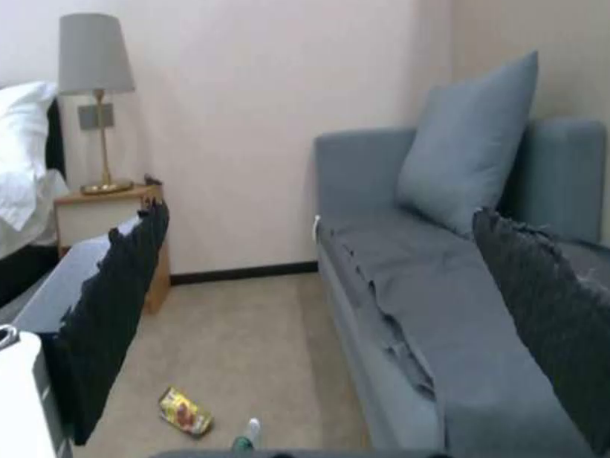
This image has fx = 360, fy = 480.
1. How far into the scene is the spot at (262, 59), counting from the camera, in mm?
1869 mm or so.
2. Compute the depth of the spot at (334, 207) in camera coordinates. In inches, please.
Somewhere near 72.4 in.
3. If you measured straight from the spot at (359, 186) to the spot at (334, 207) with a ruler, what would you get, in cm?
15.0 cm or so.
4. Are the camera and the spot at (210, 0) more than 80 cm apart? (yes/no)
yes
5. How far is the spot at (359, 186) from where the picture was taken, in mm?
The camera is 1832 mm from the spot at (359, 186).
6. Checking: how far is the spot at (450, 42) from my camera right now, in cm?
Maybe 194.6 cm.
